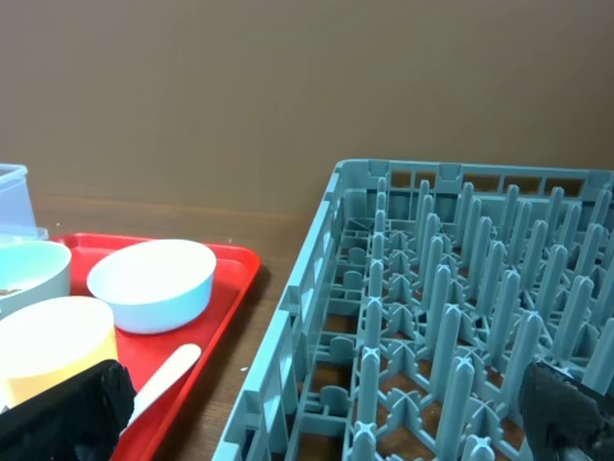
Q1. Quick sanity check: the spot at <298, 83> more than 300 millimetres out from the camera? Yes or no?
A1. yes

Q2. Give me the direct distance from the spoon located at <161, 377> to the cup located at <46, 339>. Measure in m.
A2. 0.099 metres

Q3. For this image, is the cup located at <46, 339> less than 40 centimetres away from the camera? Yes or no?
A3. yes

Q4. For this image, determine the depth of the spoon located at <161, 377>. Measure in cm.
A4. 33.5 centimetres

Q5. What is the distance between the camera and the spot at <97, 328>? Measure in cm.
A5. 27.4 centimetres

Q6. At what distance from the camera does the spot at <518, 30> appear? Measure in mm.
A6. 490 millimetres

